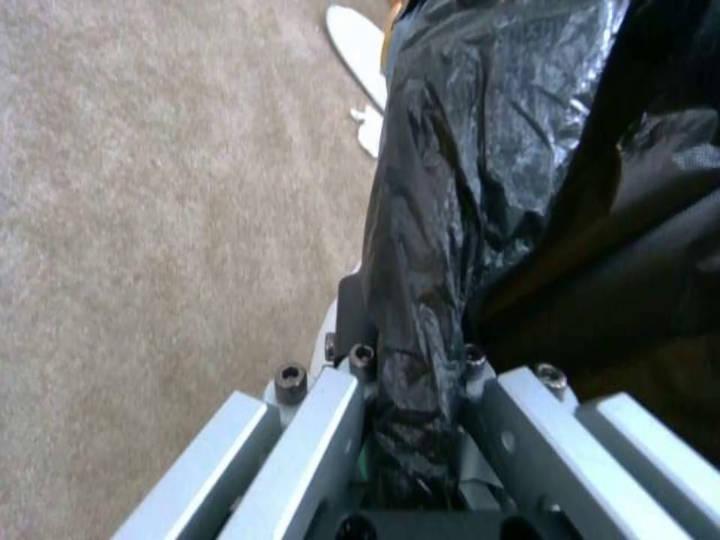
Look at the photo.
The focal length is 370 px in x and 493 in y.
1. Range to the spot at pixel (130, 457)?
About 0.321m from the camera.
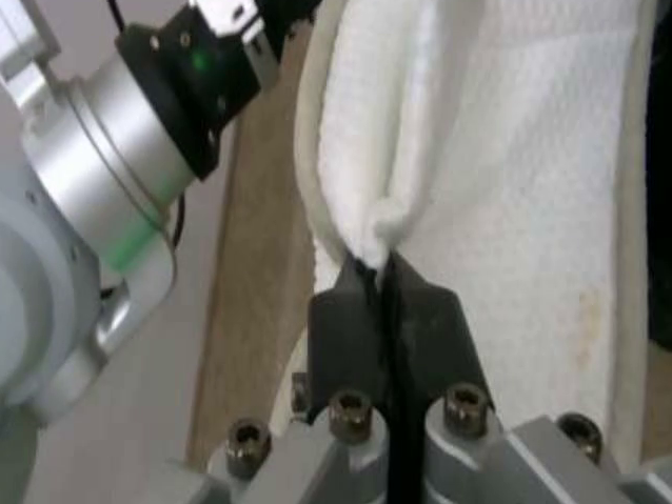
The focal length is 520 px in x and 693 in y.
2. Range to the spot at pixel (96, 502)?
About 0.657m from the camera.
